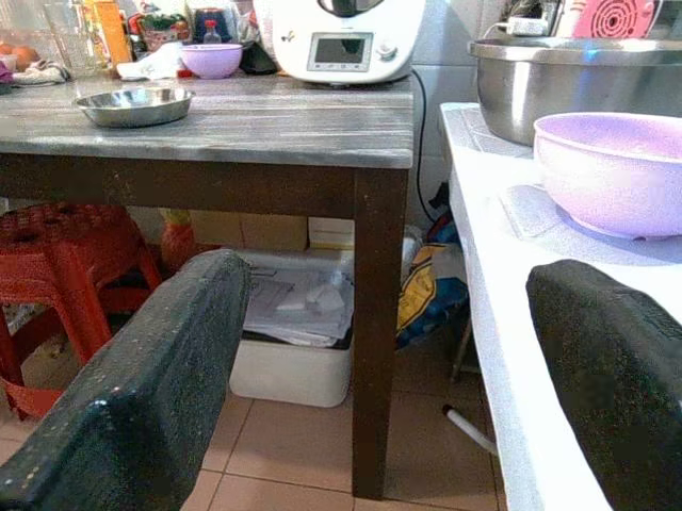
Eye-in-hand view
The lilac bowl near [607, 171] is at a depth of 26.3 cm.
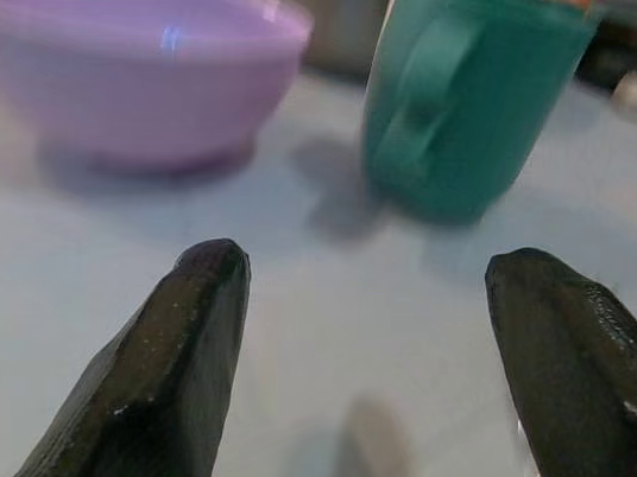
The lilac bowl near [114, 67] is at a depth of 14.7 cm.
